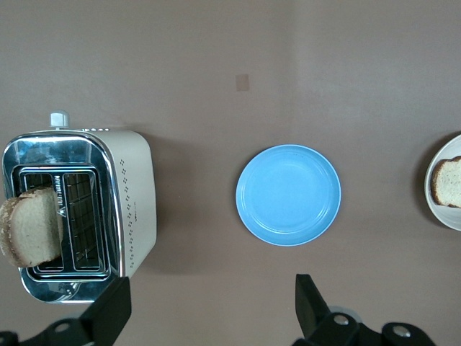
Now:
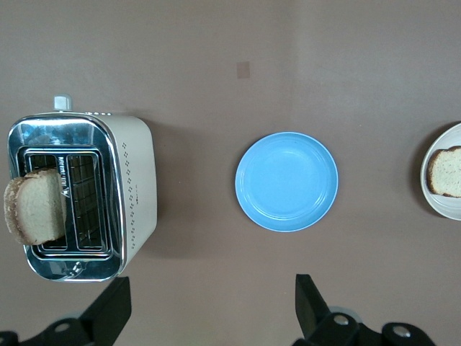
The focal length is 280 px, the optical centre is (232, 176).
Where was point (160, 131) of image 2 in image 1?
[159, 145]
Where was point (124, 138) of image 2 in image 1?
[122, 154]
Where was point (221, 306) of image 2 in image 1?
[223, 323]
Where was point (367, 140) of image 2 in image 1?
[369, 151]
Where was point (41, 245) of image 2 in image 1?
[36, 266]
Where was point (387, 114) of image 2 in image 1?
[389, 125]
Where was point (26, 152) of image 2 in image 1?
[21, 171]
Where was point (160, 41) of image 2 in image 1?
[159, 55]
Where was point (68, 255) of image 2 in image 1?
[65, 276]
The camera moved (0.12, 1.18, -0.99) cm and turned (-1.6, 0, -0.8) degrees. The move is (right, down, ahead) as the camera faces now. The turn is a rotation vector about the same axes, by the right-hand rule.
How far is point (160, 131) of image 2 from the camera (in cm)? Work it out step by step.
Same point in image 1: (159, 145)
Lens distortion: small
With the camera's turn undone = (159, 145) rotated by (1.6, 0, 0.8) degrees = (159, 136)
Shift in y = 136 - 131 = 5 px, too small to triangulate
Estimated depth: about 54.7 cm
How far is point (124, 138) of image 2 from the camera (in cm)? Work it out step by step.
Same point in image 1: (122, 154)
Lens distortion: small
With the camera's turn undone = (122, 154) rotated by (1.6, 0, 0.8) degrees = (122, 145)
Shift in y = 145 - 138 = 7 px, too small to triangulate
Estimated depth: about 40.9 cm
